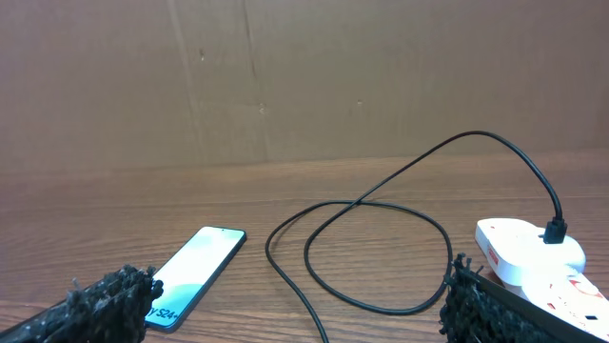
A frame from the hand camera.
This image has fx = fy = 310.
- Align with the phone located at 188,272: left or right? Tell me briefly.
- Left for the phone located at 188,272.
- How far are the fingers' ends from the white adapter located at 538,268? No need to be exact. Tell me briefly.
- Roughly 27 cm.
- Tell me how far into the scene the phone located at 188,272 sits, measured from the camera. No need to be exact. Answer in a sentence.
- I'd say 37 cm.
